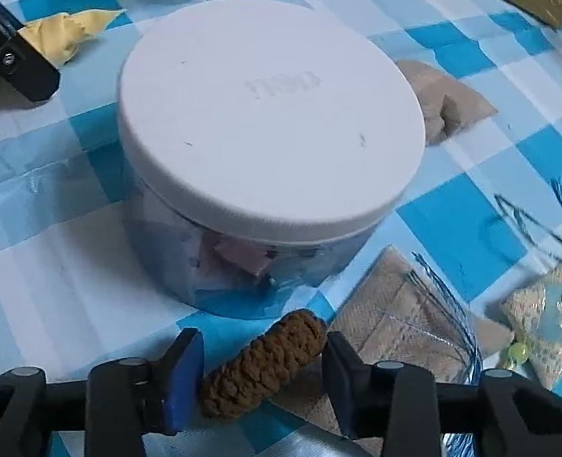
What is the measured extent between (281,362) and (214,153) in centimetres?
6.3

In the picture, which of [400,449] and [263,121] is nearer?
[400,449]

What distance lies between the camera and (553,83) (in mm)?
330

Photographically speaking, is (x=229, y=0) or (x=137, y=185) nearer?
(x=137, y=185)

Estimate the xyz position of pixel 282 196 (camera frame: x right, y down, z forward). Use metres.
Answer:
(0.000, -0.008, 0.125)

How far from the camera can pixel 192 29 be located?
15.0cm

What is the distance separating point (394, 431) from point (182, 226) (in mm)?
80

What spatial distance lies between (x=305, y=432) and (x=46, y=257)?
0.114 meters

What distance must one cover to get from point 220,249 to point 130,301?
0.056 m

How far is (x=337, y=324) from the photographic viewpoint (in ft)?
0.589

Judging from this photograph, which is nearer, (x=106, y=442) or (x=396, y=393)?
(x=106, y=442)

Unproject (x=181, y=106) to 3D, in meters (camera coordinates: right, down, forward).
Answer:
(-0.027, -0.034, 0.132)

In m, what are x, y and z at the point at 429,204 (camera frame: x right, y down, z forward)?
(0.072, -0.012, 0.230)

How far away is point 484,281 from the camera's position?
8.41 inches

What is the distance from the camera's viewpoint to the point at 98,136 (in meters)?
0.203

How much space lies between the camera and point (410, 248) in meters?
0.213

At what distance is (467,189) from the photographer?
24.1cm

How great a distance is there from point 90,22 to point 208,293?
14.4 cm

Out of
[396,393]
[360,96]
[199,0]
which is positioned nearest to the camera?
[396,393]

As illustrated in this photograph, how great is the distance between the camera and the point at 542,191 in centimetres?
25.8

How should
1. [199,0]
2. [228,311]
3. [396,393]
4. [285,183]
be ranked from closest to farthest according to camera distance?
[396,393], [285,183], [228,311], [199,0]

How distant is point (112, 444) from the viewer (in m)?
0.071

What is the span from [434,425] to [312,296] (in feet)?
0.356
